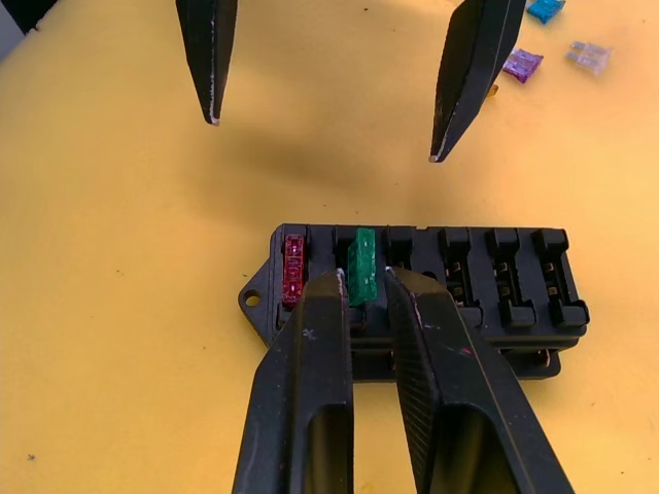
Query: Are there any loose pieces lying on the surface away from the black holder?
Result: Yes, a few small colored pieces are lying at the upper right.
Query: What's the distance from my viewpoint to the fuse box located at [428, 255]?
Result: 12.8 centimeters.
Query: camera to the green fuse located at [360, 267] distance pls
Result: 11.6 centimeters.
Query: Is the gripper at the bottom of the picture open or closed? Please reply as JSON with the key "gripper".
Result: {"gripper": "open"}
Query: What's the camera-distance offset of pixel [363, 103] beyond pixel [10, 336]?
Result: 5.3 centimeters.
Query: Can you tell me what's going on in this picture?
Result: Dark gripper fingers reach over a black slotted holder on a yellow-orange surface, with small colored translucent pieces in the holder and more scattered at the upper right.
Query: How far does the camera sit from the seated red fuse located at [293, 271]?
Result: 12.1 centimeters.
